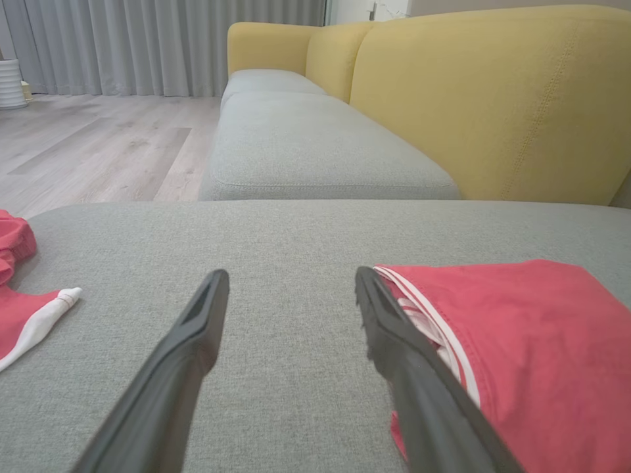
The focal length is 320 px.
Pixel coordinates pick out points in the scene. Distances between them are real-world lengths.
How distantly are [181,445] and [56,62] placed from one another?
4.262 meters

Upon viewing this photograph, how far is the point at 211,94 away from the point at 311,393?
380.4 cm

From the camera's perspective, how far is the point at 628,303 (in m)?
0.316

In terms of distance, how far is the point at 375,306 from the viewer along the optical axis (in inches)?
3.43

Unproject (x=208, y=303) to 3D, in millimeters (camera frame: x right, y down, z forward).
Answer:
(-29, 18, 84)

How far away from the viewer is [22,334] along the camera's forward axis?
8.15 inches

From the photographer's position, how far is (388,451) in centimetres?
18.4

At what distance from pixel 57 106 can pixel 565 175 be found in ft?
11.391

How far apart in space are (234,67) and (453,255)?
2.779m

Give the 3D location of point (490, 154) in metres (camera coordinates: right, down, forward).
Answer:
(0.366, -0.171, 0.705)

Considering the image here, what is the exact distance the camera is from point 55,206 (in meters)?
1.131

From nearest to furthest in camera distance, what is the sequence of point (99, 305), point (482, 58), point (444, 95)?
point (99, 305), point (482, 58), point (444, 95)

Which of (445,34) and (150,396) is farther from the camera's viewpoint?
(445,34)

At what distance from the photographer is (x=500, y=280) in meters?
0.269

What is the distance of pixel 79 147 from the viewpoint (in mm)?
1724

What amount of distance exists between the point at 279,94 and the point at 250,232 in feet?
3.890

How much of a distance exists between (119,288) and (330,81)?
1846 mm

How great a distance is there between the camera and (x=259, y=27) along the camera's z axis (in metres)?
2.521

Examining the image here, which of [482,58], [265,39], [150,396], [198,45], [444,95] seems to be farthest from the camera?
[198,45]

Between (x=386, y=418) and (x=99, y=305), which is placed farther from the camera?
(x=99, y=305)

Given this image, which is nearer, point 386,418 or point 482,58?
point 386,418

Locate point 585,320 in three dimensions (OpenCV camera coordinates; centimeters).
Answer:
(19.3, 6.1, 23.5)

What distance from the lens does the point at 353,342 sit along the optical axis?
24.3 cm
